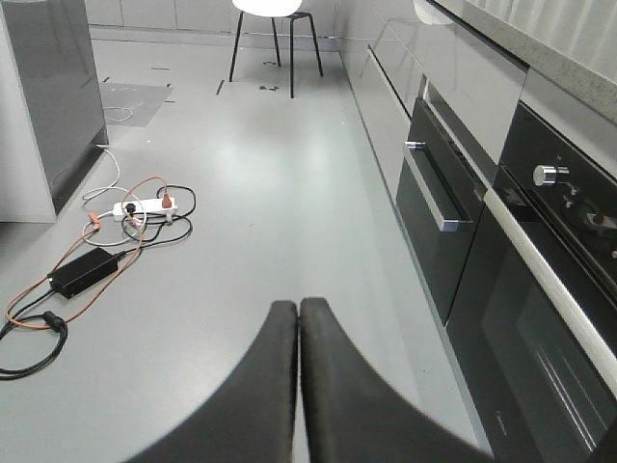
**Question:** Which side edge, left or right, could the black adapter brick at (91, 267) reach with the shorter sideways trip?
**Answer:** left

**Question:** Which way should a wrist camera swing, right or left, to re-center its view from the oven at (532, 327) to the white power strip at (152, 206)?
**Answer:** left

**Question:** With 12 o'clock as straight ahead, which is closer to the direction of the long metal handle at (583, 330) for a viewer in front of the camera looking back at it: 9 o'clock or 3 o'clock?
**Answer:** 9 o'clock

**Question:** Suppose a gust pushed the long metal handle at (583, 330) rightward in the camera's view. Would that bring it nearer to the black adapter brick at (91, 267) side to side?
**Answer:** no

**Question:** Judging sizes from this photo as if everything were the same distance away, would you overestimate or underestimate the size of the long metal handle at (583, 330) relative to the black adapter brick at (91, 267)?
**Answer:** overestimate

